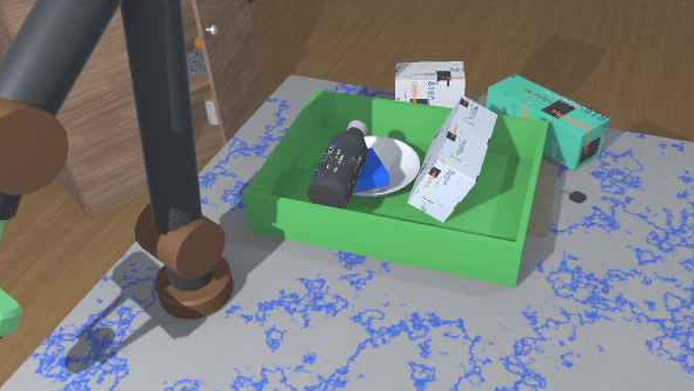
<question>Estimate how far from the lens the bottle at x=340, y=167 is. Answer in cm.</question>
<answer>91.7 cm</answer>
<question>Camera-to-box at x=429, y=83 range (cm)?</question>
<answer>115.4 cm</answer>
<question>Is it pixel x=139, y=53 or pixel x=392, y=205 that's closer to the camera?</question>
<answer>pixel x=139, y=53</answer>
<question>Pixel x=425, y=75 or pixel x=2, y=244: which one is nearer the camera?</question>
<answer>pixel x=425, y=75</answer>
<question>i need the depth for pixel x=381, y=134
Answer in cm.</question>
<answer>115.0 cm</answer>
<question>What's the range from the camera to pixel x=478, y=198 (cm)?</question>
<answer>101.0 cm</answer>
<question>How far is the bottle at x=340, y=167 located from the box at x=429, y=83 (cm)?</question>
<answer>32.6 cm</answer>
